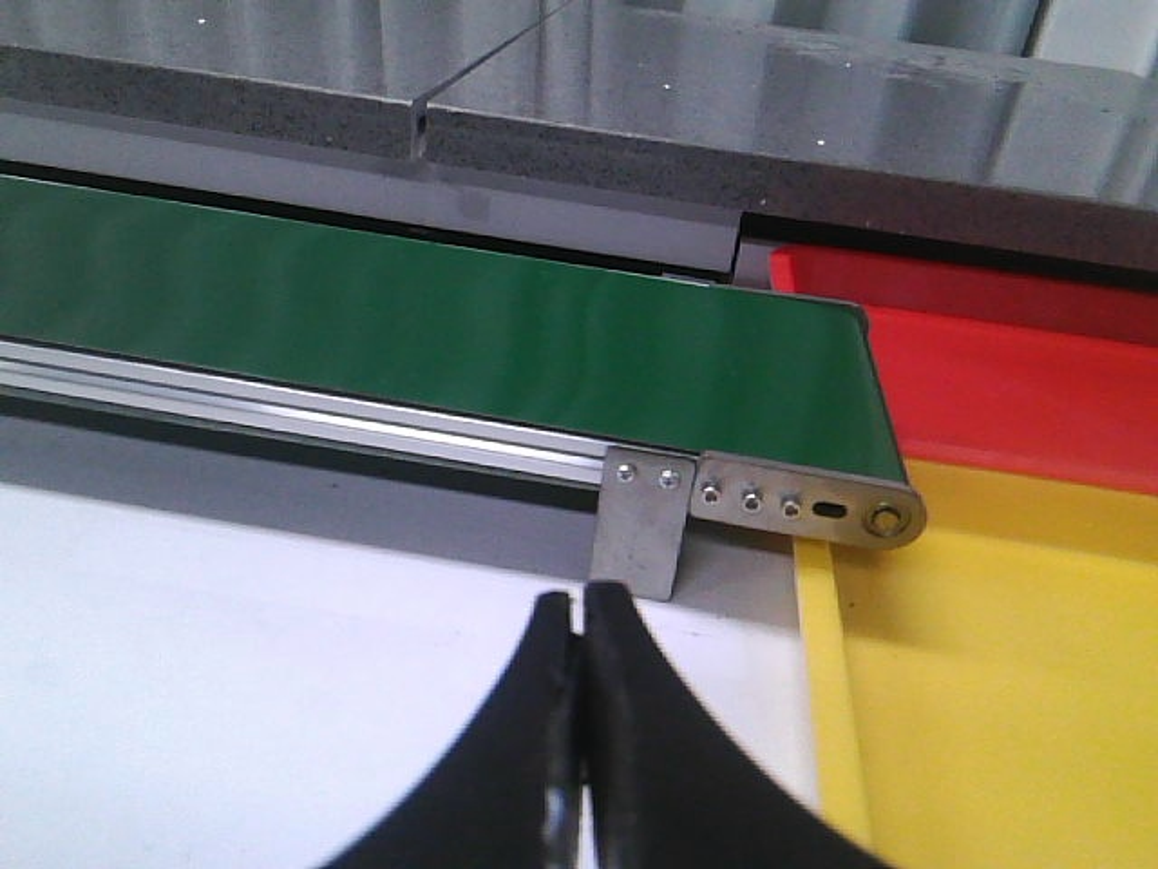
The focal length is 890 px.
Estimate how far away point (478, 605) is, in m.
0.34
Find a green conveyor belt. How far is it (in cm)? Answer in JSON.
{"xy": [621, 357], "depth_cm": 37.5}
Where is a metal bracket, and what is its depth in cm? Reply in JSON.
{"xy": [645, 489], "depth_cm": 32.6}
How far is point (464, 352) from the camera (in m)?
0.36
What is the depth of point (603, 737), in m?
0.09
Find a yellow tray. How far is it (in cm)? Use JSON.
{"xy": [983, 656], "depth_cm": 33.9}
